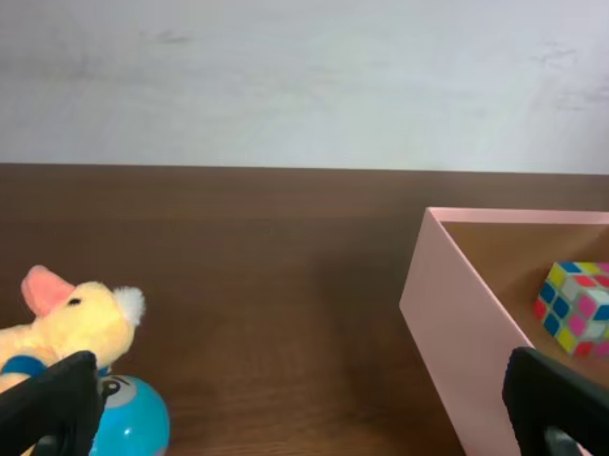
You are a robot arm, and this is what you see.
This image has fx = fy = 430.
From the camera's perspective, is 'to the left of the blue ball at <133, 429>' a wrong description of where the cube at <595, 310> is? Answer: yes
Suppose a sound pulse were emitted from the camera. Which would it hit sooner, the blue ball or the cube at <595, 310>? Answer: the blue ball
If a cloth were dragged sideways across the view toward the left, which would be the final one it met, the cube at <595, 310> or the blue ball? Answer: the blue ball
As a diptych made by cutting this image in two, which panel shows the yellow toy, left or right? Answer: left
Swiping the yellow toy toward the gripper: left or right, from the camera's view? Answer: right
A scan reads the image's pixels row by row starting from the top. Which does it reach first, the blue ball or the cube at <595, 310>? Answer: the cube
